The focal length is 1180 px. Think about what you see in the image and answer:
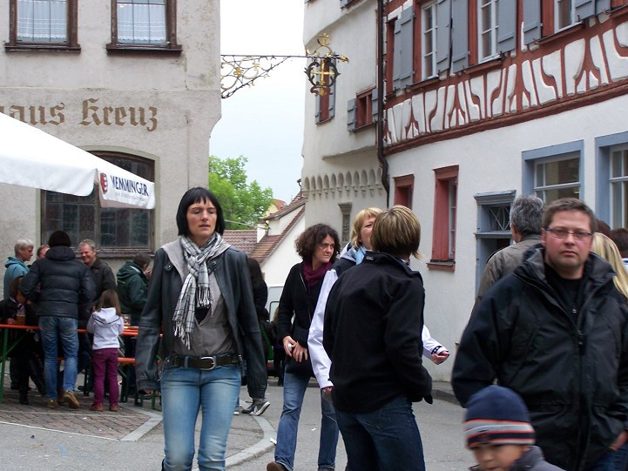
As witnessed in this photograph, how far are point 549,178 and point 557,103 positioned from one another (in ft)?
4.07

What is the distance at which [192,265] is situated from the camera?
612cm

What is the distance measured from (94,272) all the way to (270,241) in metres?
53.4

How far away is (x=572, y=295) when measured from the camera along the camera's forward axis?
14.7 feet

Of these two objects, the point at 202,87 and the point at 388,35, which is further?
the point at 388,35

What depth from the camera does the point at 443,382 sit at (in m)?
19.6

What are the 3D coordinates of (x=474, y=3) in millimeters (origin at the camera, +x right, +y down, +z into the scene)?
(2518, -3655, 18542)

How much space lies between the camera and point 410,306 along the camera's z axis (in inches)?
209

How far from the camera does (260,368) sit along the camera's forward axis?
20.3 feet

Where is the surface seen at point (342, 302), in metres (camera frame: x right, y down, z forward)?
(0.13, 0.31, 5.43)

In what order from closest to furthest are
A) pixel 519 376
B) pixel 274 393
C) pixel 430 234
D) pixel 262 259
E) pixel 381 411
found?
pixel 519 376, pixel 381 411, pixel 274 393, pixel 430 234, pixel 262 259

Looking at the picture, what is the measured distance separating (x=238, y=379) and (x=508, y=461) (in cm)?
274

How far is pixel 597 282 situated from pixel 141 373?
254 centimetres

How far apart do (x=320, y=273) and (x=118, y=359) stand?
15.8ft

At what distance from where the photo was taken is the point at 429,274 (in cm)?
2105

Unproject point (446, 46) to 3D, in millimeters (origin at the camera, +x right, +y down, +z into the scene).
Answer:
(2186, -3121, 19474)

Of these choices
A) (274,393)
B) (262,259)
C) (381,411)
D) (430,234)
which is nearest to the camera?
(381,411)

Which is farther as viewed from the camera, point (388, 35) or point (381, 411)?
point (388, 35)

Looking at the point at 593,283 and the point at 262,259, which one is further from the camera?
the point at 262,259

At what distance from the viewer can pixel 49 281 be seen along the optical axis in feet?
39.0

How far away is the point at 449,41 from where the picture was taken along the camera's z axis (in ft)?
63.5

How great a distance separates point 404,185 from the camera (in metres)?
22.3

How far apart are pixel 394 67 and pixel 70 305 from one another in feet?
38.2
